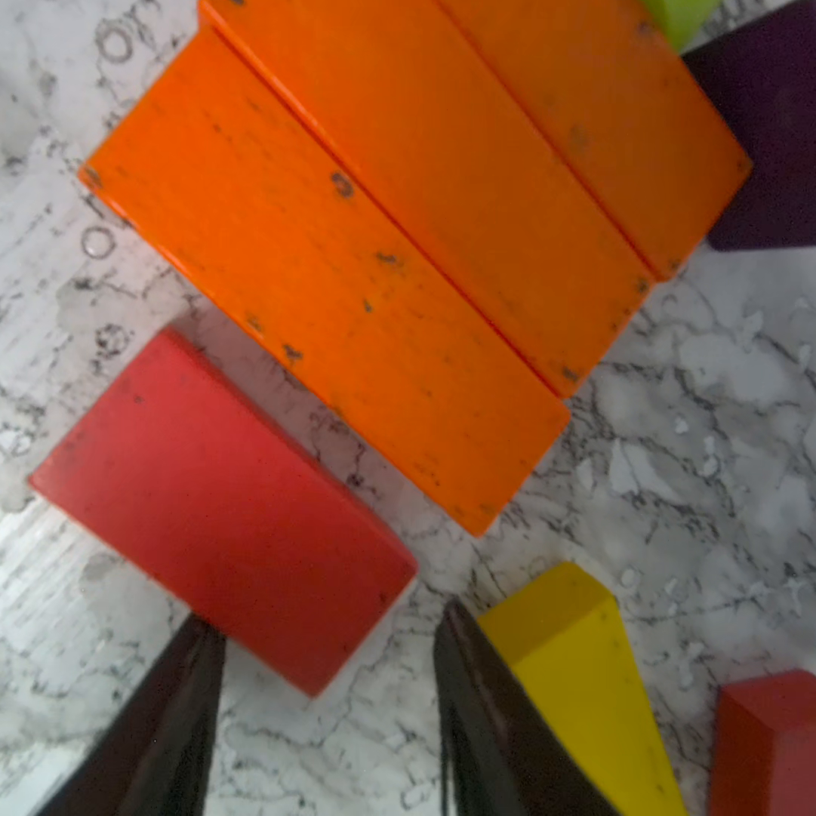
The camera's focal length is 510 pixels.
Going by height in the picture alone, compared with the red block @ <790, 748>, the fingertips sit higher.
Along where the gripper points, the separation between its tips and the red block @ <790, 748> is 6 mm.
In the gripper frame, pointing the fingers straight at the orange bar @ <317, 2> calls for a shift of 3 mm to the left and 98 mm up.
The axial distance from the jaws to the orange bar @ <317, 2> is 29 mm.
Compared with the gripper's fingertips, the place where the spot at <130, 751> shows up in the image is lower.
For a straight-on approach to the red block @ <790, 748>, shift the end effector 107 mm to the right and 44 mm down.
